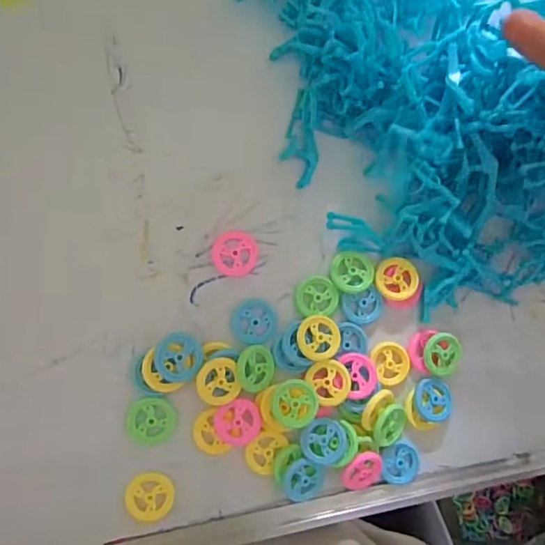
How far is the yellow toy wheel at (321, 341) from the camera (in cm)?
33.2
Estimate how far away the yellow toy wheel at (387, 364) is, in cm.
34.4
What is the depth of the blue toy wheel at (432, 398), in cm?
34.7
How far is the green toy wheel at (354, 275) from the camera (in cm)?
33.8
